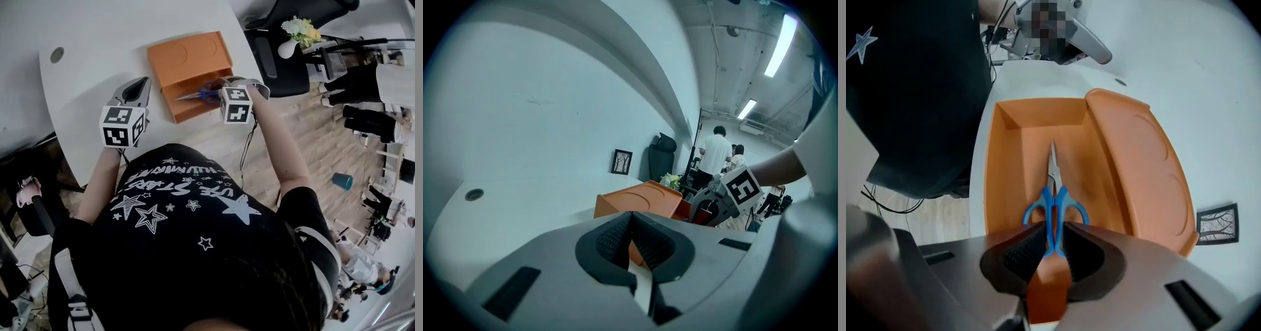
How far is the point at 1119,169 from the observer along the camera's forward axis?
11.4 cm

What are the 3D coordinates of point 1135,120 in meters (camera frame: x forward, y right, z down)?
(0.162, 0.153, -0.084)

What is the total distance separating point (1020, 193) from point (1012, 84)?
31.3cm

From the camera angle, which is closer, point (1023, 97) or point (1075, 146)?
point (1075, 146)

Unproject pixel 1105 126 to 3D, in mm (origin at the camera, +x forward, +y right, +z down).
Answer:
(138, 72, -55)

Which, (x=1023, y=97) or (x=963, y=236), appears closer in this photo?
(x=1023, y=97)

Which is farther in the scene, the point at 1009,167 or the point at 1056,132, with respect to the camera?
the point at 1056,132

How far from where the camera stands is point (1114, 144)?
0.420ft

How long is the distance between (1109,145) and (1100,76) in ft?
1.753

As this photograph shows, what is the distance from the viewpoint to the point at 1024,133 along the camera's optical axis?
189mm

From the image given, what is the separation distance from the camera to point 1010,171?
0.530 feet

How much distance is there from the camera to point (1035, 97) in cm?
25.2

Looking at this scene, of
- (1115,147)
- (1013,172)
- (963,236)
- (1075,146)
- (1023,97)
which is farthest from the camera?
(963,236)

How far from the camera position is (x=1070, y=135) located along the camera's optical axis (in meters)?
0.196

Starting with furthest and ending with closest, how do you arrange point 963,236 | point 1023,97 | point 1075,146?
point 963,236
point 1023,97
point 1075,146

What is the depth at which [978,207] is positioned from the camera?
0.134 meters

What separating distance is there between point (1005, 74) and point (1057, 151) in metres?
0.365

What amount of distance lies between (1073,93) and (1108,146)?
0.822 feet

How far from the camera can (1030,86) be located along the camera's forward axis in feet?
0.899

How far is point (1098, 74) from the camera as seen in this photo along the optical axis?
0.425 meters

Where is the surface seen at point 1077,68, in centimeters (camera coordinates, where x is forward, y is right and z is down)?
(41.3, 11.9, -47.6)

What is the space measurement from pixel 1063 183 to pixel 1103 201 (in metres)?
0.071

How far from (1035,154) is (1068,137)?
0.071 m
